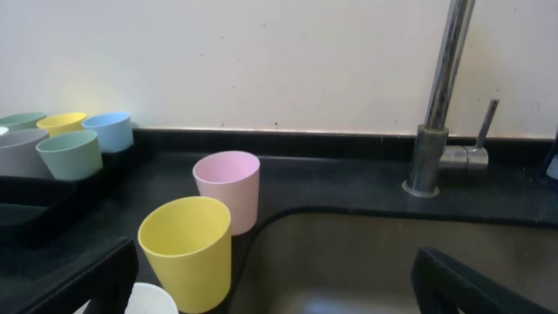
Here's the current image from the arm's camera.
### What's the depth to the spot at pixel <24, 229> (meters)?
0.326 metres

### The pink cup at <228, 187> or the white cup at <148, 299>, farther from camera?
the pink cup

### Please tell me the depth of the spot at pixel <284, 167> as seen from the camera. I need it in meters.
0.480 metres

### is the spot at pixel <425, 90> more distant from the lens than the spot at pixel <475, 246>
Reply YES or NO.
YES

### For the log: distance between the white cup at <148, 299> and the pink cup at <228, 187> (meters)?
0.136 metres

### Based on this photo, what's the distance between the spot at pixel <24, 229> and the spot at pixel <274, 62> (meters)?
0.396 metres

